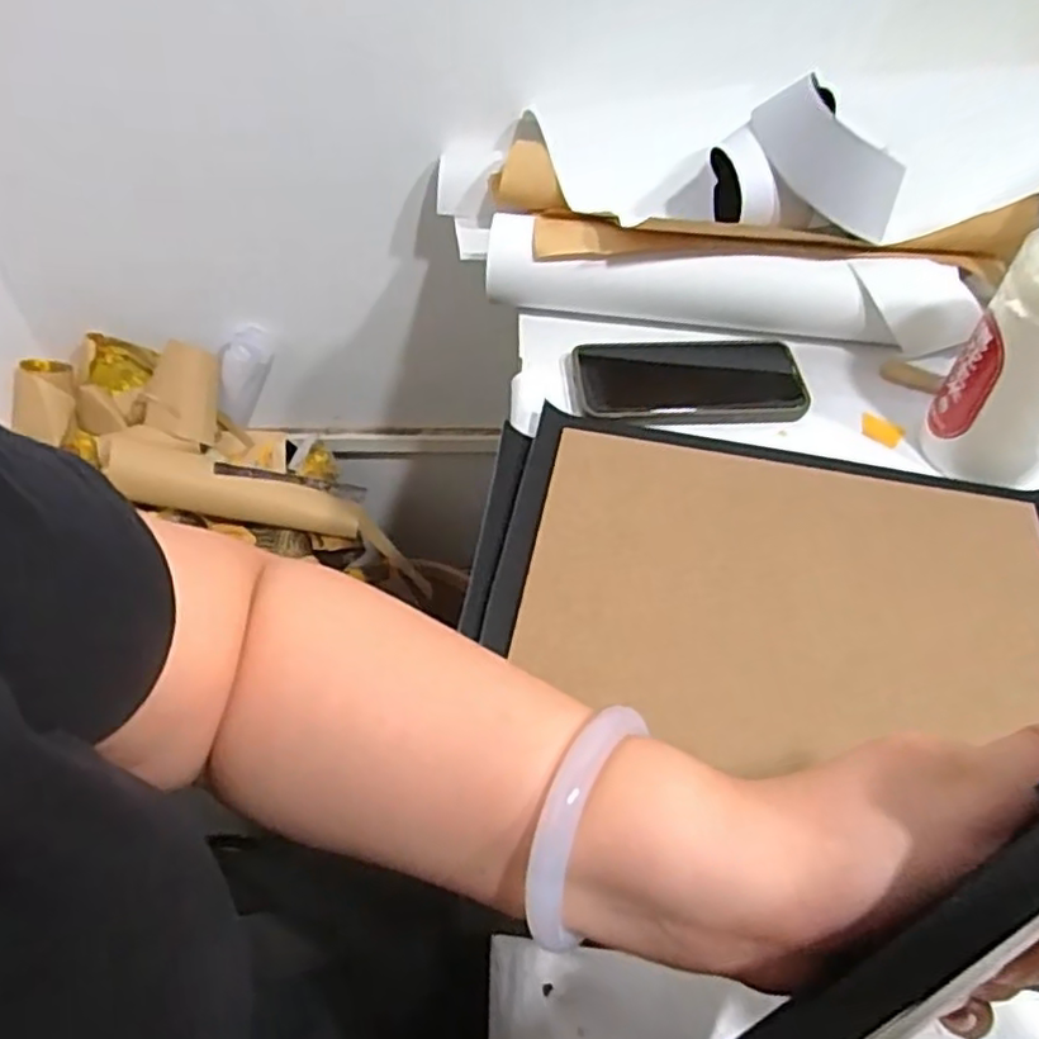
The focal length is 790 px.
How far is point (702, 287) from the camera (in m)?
0.566
